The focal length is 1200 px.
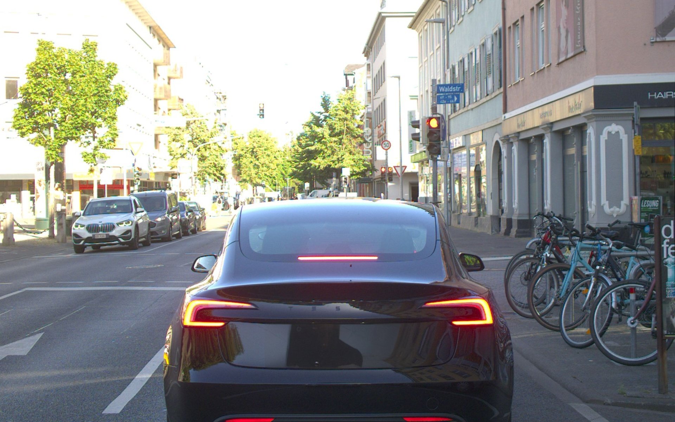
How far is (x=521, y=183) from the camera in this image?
1536 inches

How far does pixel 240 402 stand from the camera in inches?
224

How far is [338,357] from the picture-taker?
5.70 m

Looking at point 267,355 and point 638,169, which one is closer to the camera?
point 267,355

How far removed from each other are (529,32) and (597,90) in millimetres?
10274

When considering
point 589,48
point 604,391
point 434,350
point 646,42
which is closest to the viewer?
point 434,350

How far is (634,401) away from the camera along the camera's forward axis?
858cm

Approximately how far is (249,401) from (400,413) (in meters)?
0.71

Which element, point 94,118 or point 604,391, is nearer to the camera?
point 604,391

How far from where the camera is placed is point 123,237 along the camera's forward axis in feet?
113

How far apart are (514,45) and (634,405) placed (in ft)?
105

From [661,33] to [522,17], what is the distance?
11680 mm

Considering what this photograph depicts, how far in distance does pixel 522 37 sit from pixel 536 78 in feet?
10.6

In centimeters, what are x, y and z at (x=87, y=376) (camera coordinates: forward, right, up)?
(997, -205, -140)

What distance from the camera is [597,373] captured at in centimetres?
987

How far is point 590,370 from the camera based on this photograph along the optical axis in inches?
395

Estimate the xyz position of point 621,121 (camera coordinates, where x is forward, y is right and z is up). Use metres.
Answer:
(27.10, 6.43, 1.90)

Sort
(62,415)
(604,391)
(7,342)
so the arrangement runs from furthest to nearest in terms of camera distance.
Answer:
(7,342), (604,391), (62,415)

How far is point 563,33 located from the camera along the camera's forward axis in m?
32.1

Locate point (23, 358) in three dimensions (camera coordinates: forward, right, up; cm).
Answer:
(1112, -288, -139)

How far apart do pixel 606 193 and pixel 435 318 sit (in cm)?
2235

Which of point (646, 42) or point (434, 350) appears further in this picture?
point (646, 42)

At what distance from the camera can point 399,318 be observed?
5694 mm
